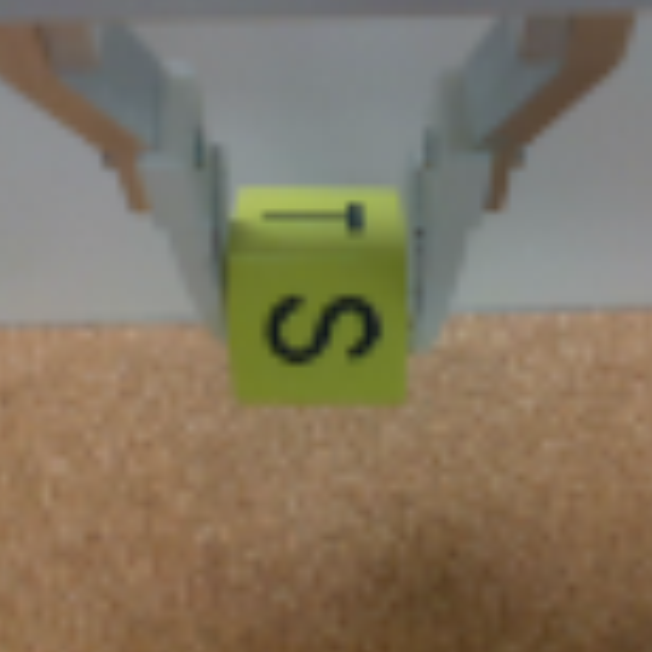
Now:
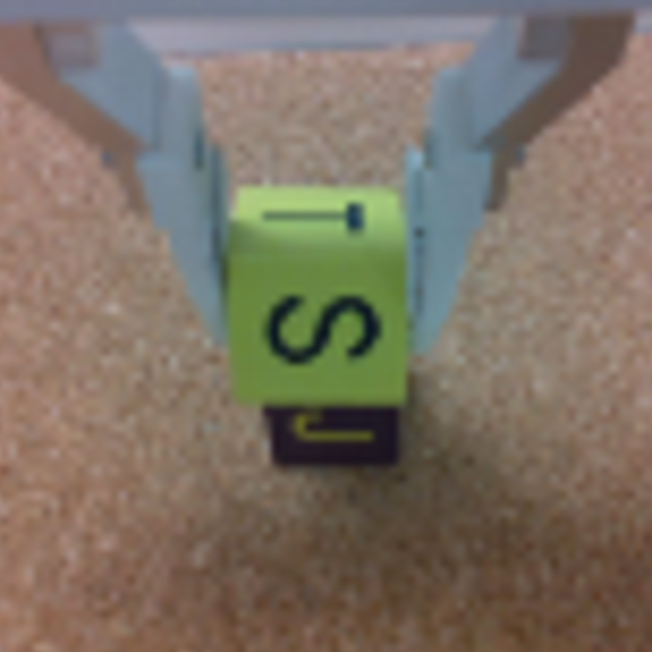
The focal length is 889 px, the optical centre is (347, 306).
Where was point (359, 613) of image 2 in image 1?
out of view
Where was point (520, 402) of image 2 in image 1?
out of view
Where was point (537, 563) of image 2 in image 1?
out of view
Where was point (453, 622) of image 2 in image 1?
out of view
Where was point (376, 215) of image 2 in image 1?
moved
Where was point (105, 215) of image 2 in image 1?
[116, 561]
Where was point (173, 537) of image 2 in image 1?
out of view
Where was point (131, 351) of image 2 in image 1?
out of view
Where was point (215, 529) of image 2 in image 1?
out of view
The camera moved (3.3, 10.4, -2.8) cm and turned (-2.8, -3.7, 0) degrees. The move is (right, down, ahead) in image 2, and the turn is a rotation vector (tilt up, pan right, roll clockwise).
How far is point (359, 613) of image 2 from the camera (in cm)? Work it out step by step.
Match in image 1: out of view, so can't triangulate
Estimated depth ≈ 22.0 cm
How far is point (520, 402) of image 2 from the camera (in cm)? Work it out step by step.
Match in image 1: out of view, so can't triangulate
Estimated depth ≈ 26.3 cm
